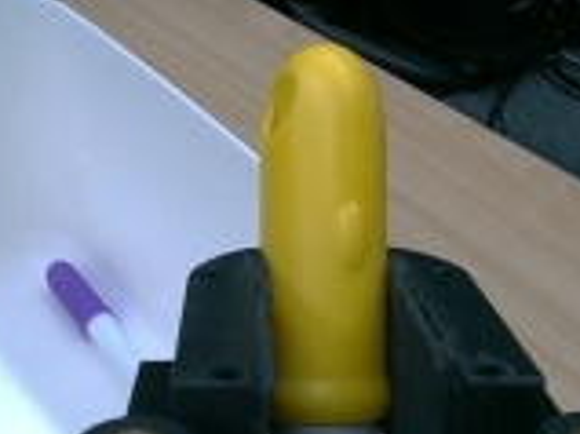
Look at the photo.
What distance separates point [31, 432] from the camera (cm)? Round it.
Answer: 33 centimeters
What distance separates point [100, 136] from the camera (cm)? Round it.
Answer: 34 centimeters
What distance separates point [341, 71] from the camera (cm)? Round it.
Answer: 10 centimeters
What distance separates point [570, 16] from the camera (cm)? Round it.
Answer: 197 centimeters
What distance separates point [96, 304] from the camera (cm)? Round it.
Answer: 37 centimeters
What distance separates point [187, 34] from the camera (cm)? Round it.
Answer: 62 centimeters
